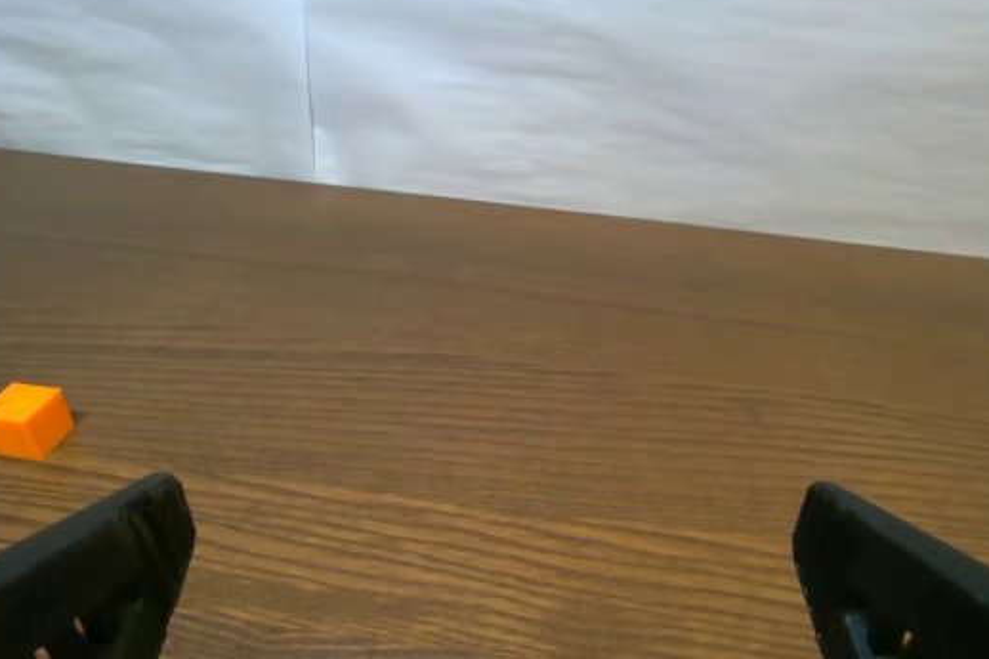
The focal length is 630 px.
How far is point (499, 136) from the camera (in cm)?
59.9
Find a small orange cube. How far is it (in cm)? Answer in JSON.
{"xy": [25, 421], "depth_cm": 30.2}
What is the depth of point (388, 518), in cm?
30.1
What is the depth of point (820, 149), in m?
0.576
